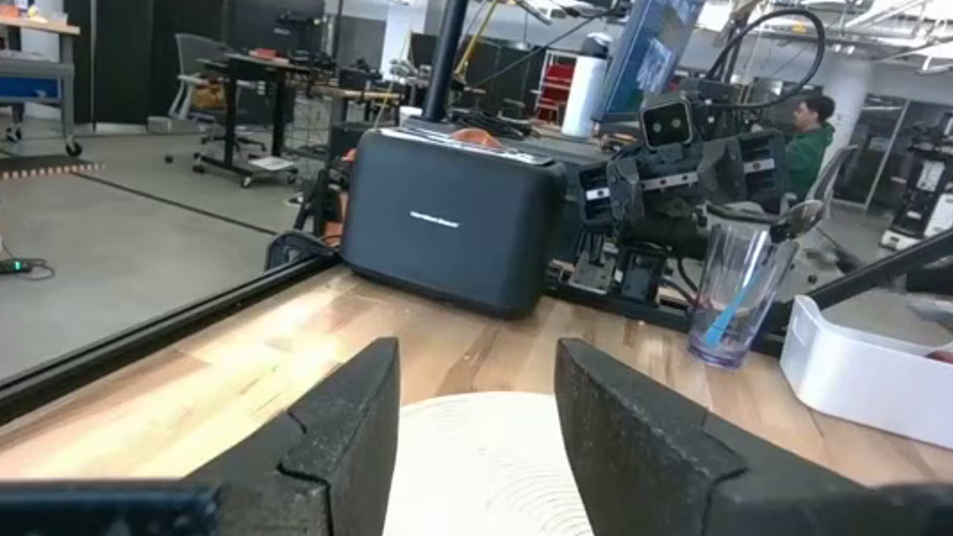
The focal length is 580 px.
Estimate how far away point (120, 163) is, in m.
4.896
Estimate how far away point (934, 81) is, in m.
4.455
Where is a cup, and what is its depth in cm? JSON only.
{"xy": [748, 261], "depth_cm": 59.2}
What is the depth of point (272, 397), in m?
0.434
